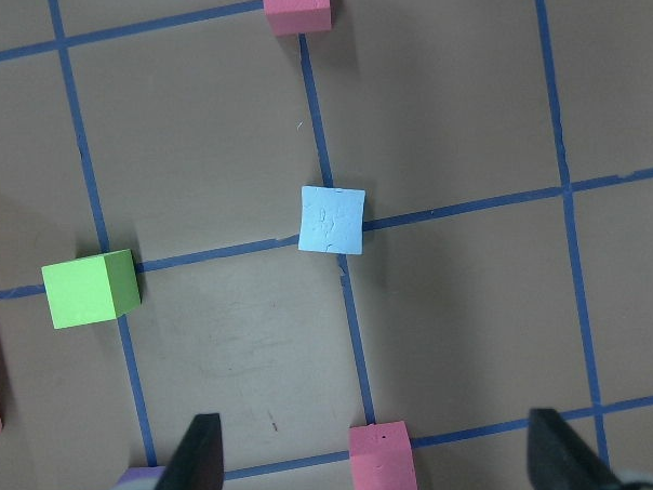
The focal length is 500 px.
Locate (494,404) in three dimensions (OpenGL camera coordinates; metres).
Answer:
(0.179, -0.170, -0.534)

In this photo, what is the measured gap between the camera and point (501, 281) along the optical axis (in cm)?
52.3

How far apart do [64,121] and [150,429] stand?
1.107 feet

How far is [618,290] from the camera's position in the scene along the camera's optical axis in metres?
0.52

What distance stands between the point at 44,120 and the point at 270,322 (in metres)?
0.31

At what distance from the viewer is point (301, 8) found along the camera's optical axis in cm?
44.4

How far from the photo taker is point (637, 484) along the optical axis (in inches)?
4.08

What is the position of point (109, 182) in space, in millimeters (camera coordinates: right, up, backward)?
(-225, 65, -523)

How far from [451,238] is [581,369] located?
0.648 feet

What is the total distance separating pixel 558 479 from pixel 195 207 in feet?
1.49

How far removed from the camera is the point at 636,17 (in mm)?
497

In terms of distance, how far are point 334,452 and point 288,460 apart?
5.1 centimetres

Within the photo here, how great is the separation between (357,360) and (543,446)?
0.41m

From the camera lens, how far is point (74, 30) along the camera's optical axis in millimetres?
510

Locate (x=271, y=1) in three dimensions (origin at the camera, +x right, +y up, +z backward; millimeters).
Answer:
(-48, 215, -443)

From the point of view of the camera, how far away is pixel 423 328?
20.83 inches

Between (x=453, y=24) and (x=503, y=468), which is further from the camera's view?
(x=503, y=468)

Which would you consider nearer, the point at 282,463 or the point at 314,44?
the point at 314,44

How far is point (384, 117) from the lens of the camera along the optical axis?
1.678 ft

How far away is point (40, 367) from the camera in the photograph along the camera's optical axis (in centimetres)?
54.1
